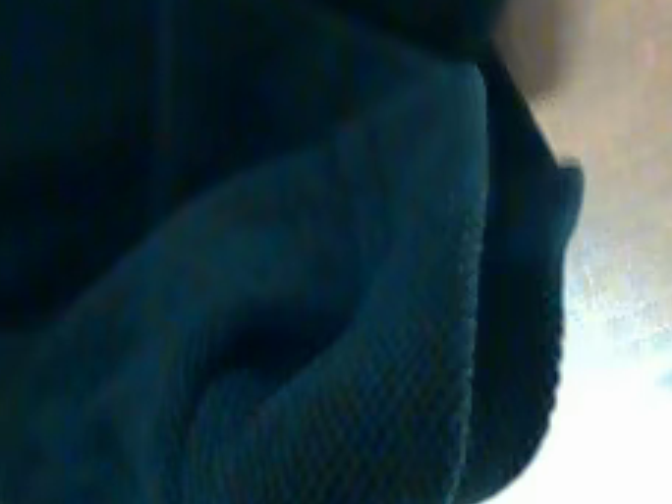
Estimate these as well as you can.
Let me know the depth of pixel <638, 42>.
About 0.174m.
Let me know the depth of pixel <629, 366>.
About 0.193m.
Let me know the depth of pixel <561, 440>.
About 0.198m.
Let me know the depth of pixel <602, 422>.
About 0.196m.
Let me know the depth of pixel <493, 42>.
About 0.175m.
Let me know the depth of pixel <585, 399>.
About 0.195m.
